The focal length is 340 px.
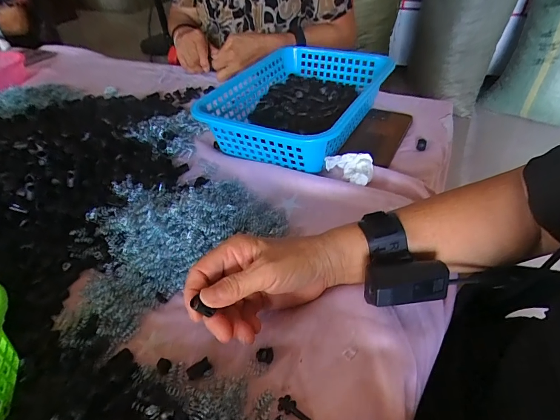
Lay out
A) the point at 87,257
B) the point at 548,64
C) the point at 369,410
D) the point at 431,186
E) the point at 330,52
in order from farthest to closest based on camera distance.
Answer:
the point at 548,64
the point at 330,52
the point at 431,186
the point at 87,257
the point at 369,410

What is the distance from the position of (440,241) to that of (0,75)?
1014 mm

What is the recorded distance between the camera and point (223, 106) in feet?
1.765

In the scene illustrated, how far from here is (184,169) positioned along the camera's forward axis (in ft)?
1.666

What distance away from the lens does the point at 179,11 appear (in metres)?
0.949

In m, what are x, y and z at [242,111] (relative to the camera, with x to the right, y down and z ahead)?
(-0.061, -0.162, 0.576)

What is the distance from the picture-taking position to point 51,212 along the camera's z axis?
39.5 centimetres

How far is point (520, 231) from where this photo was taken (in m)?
0.303

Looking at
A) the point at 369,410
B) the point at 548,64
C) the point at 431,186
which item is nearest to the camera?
the point at 369,410

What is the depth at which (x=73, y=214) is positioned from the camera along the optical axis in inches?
15.90

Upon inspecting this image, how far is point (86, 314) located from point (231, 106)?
358 millimetres

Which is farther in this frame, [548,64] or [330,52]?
[548,64]

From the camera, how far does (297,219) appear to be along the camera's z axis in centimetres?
42.1

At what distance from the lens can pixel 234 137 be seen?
0.484 m

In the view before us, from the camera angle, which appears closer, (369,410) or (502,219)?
(369,410)

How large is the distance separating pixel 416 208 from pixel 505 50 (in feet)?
5.385

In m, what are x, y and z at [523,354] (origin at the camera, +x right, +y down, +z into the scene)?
(0.190, 0.113, 0.256)

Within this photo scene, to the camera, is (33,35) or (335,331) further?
(33,35)

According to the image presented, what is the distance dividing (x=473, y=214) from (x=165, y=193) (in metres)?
0.355

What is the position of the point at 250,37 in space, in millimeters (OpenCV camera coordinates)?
(-63, -373, 757)

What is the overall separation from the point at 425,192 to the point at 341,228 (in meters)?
0.167

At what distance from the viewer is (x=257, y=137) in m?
0.446

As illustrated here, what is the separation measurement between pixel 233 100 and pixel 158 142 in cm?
13.3
